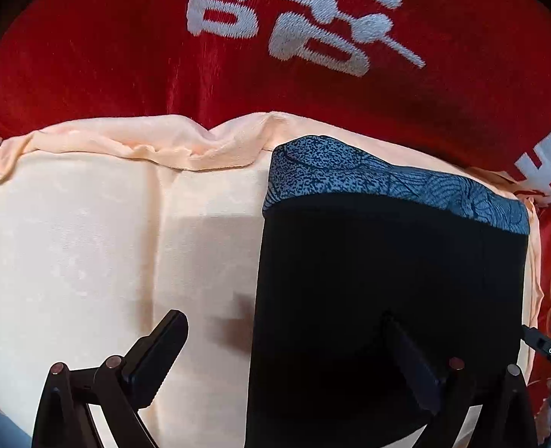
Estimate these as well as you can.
The picture puts point <265, 183> at a depth of 181 mm.
Point <125, 194> sits 172 mm from the camera.
The depth of point <209, 132> is 177 mm.
The depth at point <143, 309> is 158 mm.
Point <465, 152> lies at a distance from point <122, 279> of about 339 mm.
The picture puts point <237, 321> at a depth of 156 mm.
